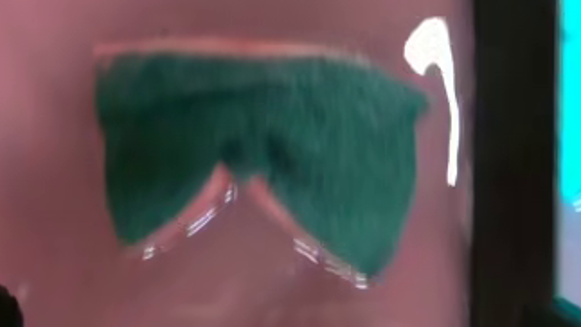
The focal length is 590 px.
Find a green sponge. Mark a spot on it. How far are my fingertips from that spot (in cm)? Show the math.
Where the fingertips would meet: at (260, 317), depth ≈ 9.5 cm
Green sponge: at (303, 119), depth ≈ 16.5 cm
Forward = object depth − fingertip depth = 16.5 − 9.5 = 7.0 cm
Right of the fingertips ≈ 1.1 cm
Down from the fingertips ≈ -3.1 cm
Distance = √(forward² + right² + down²) = √(7.0² + 1.1² + (-3.1)²) = 7.7 cm
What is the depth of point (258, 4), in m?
0.165
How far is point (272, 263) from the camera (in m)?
0.165
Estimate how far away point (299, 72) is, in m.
0.165
